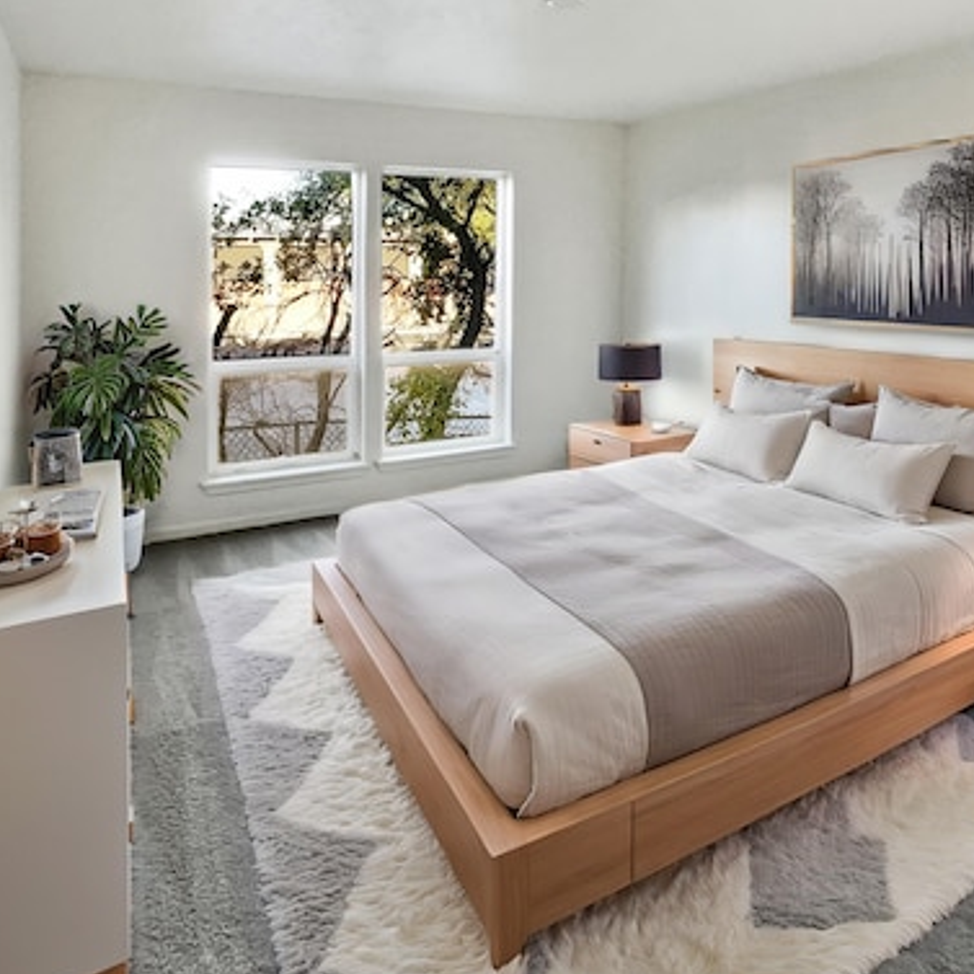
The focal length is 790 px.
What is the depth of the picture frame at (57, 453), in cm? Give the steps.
Endpoints: (57, 428), (57, 485)
Physical size ≈ 19.1 cm
Size in the image = 485 − 428 = 57 px
Depth = focal length × physical size ÷ size in the image = 790 × 19.1 ÷ 57 = 264.7 cm
